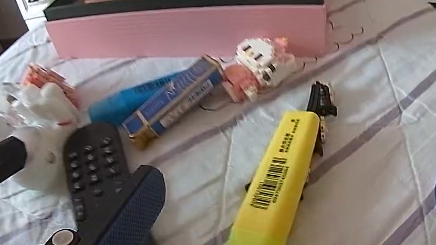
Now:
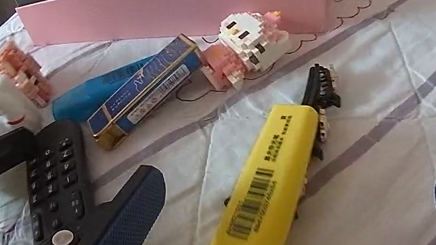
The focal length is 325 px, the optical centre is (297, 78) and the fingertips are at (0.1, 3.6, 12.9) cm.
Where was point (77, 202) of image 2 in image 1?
[121, 189]
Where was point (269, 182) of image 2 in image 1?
[283, 167]
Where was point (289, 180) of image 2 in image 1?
[298, 167]
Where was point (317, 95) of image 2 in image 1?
[318, 106]
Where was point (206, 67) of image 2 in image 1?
[226, 82]
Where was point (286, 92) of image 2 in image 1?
[292, 104]
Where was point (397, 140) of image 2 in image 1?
[382, 141]
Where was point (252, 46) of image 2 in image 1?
[265, 66]
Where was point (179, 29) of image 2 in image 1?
[199, 50]
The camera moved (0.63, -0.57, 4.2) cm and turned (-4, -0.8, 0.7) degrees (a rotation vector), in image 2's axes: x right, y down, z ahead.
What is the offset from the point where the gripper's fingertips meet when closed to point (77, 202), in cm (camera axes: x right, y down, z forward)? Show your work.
Same point in image 1: (121, 189)
Lens distortion: too large to triangulate
Depth by eye ~ 11.8 cm
Right of the camera ~ -10.3 cm
Down from the camera ~ 5.8 cm
From the fingertips = (right, down, depth) - fingertips = (-10.3, 5.8, 11.8) - (0.1, 3.6, 12.9) = (-10.4, 2.2, -1.1) cm
Is that point where the fingertips would close? no
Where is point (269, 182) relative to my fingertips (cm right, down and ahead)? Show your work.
Same point in image 1: (283, 167)
Lens distortion: small
Without the rotation = (283, 167) rotated by (4, 0.8, -0.7) degrees = (289, 143)
Disparity in y = 143 - 182 = -39 px
Pixels from centre = 143 - 78 = 65 px
Depth = (focal length * move down - pixels from centre * move ahead) / disparity = (325 * (-0.57) - 65 * 4.2) / (-39) = (-185.25 - 273) / (-39) = -458.25 / (-39) = 11.8 cm
Right of the camera ~ -1.1 cm
Down from the camera ~ 3.9 cm
From the fingertips = (right, down, depth) - fingertips = (-1.1, 3.9, 11.8) - (0.1, 3.6, 12.9) = (-1.2, 0.3, -1.1) cm
Is that point where the fingertips would close? yes
